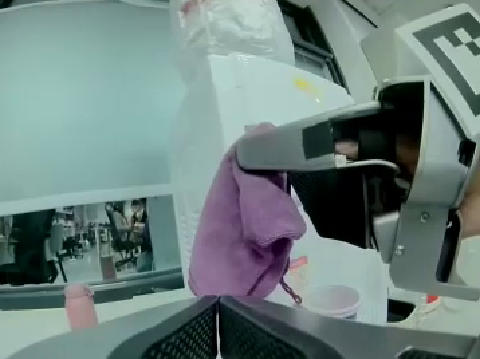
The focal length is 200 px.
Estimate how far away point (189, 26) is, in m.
0.31
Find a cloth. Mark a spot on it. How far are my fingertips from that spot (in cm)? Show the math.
Where the fingertips would meet: at (226, 291), depth ~ 11.0 cm
Cloth: at (252, 221), depth ~ 14.6 cm
Ahead = object depth - fingertip depth = 14.6 - 11.0 = 3.6 cm
Right of the fingertips ~ 2.1 cm
Down from the fingertips ~ -3.6 cm
Total distance = sqrt(ahead**2 + right**2 + down**2) = sqrt(3.6**2 + 2.1**2 + (-3.6)**2) = 5.5 cm
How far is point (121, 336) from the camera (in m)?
0.06
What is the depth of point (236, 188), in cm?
16.0
